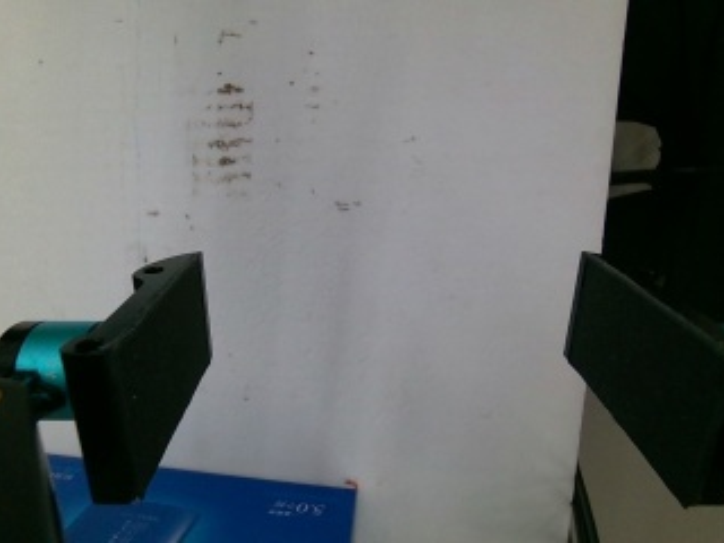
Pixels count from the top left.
I'd like the distance from the camera to the surface at x=109, y=173. [millimeters] A rough figure will do. Number only.
319
Find the real distance, not the image one, between the surface at x=532, y=272 and the surface at x=347, y=279. [millimeters] A rough figure will do. Number only.
118
How far does the surface at x=347, y=279 lie from the point of view of this shot, in millimeters? A rough figure will do. Number only.
319
please estimate depth for the surface at x=532, y=272
[millimeters] A rough figure will do. Number only.
313
How far is the surface at x=483, y=179 from me, looking through this camera, in millimeters? A rough figure will do. Number only.
309
What is the depth value of the surface at x=270, y=127, in millimeters? A rough figure will do. Number only.
311
What's the spatial distance between the surface at x=109, y=173 and the surface at x=483, y=179, in millimeters? A rough figure will do. Number only.
243
the depth at the surface at x=351, y=218, in millimeters? A rough figure will do. Number only.
315
